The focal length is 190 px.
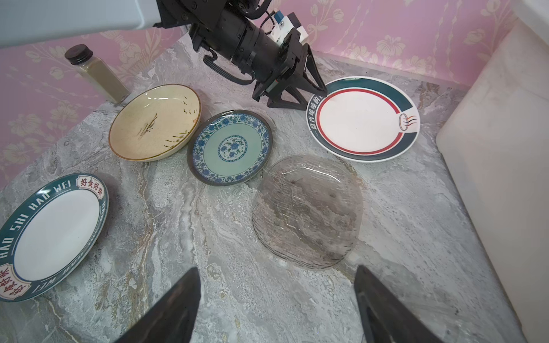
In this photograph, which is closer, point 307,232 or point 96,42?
point 307,232

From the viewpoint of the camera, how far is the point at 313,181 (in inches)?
11.84

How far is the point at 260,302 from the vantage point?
0.773 feet

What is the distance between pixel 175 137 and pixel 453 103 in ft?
1.667

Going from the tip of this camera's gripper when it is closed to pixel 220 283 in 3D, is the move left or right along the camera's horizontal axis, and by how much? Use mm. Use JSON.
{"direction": "left", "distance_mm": 72}

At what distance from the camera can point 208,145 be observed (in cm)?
35.6

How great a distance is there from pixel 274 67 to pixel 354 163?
183 mm

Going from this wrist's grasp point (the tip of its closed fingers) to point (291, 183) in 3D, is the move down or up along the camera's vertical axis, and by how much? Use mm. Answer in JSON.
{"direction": "up", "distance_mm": 26}

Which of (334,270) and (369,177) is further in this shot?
(369,177)

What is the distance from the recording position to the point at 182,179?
0.333 metres

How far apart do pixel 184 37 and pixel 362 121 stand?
546mm

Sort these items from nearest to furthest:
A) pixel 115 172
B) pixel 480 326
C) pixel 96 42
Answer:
pixel 480 326 → pixel 115 172 → pixel 96 42

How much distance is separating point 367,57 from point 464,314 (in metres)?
0.437

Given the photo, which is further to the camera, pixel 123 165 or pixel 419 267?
pixel 123 165

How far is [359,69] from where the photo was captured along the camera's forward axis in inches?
16.08

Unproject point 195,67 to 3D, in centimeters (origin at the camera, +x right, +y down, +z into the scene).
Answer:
(-20.4, -23.4, 48.5)

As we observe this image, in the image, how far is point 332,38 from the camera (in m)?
0.440

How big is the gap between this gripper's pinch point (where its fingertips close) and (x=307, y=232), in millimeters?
181

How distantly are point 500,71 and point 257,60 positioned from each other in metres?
0.268

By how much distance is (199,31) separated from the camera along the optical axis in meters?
0.239

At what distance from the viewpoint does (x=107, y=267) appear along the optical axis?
27.9cm

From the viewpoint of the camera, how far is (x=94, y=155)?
1.268ft

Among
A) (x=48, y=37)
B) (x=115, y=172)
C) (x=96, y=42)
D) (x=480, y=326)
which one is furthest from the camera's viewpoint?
(x=96, y=42)

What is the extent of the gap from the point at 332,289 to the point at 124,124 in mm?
459

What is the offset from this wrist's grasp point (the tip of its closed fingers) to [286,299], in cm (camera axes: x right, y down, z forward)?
(1.4, 10.0, 13.9)

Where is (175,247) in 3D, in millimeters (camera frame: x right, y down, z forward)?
(-147, 109, 280)

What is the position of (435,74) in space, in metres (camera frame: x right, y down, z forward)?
(0.312, -0.170, 0.378)
